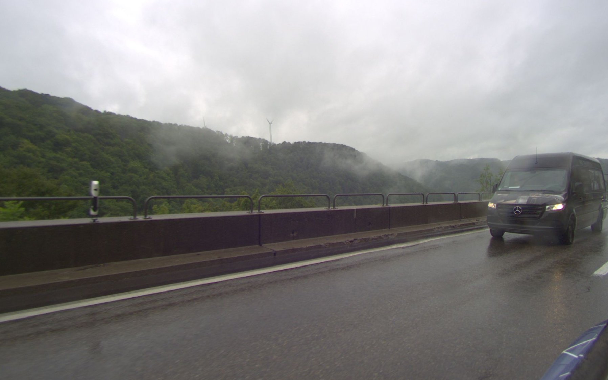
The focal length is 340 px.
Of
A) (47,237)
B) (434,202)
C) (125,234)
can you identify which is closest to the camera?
(47,237)

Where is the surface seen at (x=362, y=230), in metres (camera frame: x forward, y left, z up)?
(10.03, -1.73, -1.16)

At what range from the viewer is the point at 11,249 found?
499 cm

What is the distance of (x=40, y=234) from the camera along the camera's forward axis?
5.18 meters

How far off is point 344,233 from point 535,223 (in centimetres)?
505

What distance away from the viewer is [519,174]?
10956 millimetres

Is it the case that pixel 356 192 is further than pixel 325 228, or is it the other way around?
pixel 356 192

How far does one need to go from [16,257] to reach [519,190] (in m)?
11.6

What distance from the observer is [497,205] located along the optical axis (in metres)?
9.85

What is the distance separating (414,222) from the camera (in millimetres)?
11824

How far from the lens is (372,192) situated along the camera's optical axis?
1060 centimetres

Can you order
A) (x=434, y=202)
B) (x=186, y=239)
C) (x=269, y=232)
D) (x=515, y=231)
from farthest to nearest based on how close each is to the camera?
(x=434, y=202) → (x=515, y=231) → (x=269, y=232) → (x=186, y=239)

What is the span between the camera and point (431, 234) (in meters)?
10.5

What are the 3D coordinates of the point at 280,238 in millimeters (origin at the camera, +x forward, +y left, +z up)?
(8061, 565, -1120)

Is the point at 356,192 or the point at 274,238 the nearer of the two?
the point at 274,238

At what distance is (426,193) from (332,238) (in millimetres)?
5489

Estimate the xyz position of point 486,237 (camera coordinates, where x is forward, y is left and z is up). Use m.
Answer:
(9.82, -5.34, -1.34)

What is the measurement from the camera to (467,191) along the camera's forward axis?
14836 millimetres

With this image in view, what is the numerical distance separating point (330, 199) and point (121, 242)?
5253 mm

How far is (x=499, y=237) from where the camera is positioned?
947 centimetres

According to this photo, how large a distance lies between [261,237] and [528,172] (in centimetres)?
926

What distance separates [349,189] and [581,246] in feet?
19.5

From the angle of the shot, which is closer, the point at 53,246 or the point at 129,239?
the point at 53,246
